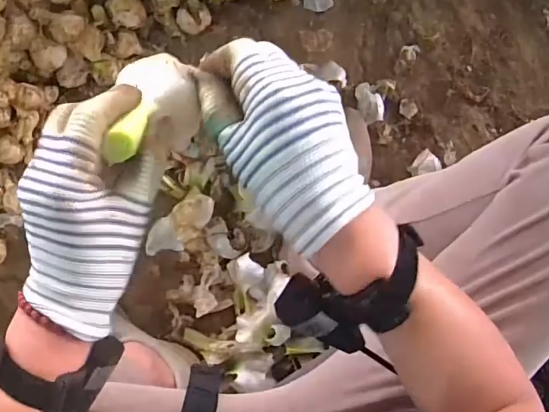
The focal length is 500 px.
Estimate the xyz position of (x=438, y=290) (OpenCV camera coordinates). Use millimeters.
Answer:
(108, 50, 305)

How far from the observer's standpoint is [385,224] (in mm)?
304

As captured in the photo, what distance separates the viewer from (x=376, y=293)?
11.51 inches

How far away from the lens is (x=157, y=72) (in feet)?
1.019

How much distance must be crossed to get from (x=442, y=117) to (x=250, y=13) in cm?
35.3

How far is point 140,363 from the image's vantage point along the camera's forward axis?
0.587 meters

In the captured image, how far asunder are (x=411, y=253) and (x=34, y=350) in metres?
0.240

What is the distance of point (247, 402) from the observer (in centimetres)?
43.7

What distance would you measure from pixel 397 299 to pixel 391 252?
28mm

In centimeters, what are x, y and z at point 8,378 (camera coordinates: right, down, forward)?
(-15.5, 10.7, 25.7)

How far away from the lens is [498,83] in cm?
80.4

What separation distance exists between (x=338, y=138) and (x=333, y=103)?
0.81 inches

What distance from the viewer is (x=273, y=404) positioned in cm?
42.5

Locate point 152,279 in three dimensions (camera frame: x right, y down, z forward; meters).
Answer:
(-0.178, 0.109, 0.715)

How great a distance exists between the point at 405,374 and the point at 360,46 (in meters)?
0.548

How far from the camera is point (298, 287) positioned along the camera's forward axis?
0.337 metres

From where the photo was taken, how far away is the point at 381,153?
76.1 centimetres
